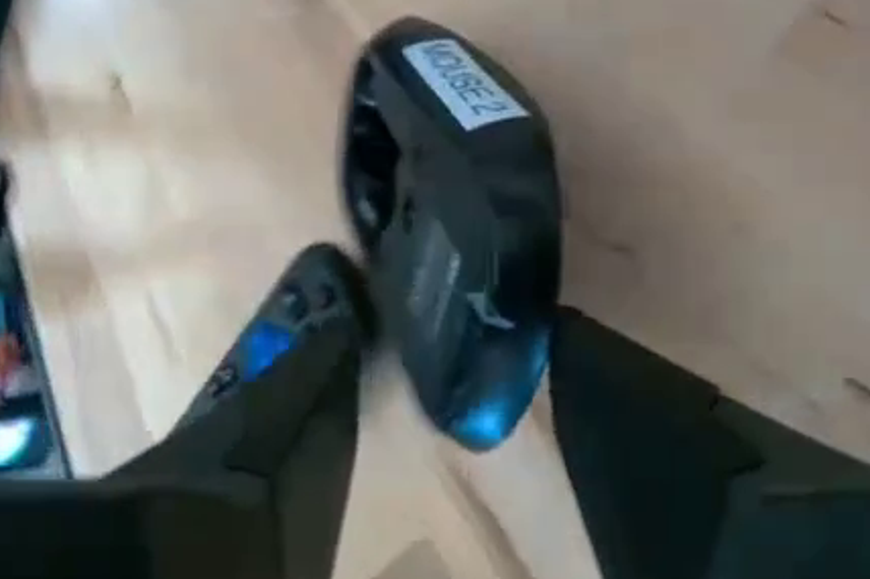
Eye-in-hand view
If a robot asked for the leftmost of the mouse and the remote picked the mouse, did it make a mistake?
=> yes
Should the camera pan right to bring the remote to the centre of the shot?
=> no
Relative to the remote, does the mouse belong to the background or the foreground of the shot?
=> the foreground
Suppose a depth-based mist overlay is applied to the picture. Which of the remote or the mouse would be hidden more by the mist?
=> the remote
